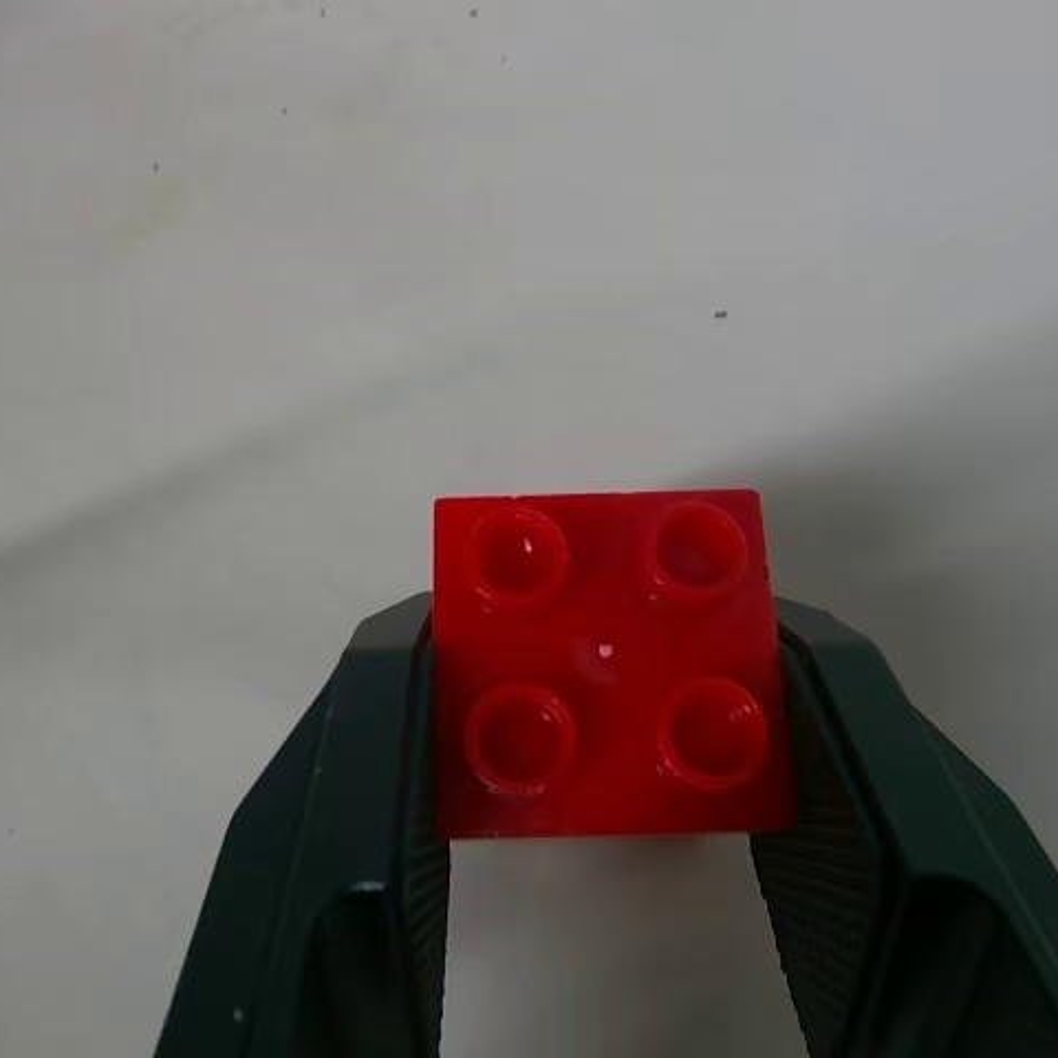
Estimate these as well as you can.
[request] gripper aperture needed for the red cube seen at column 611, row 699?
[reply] It's about 3.0 centimeters across.
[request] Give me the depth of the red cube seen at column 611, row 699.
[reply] 7.5 centimeters.
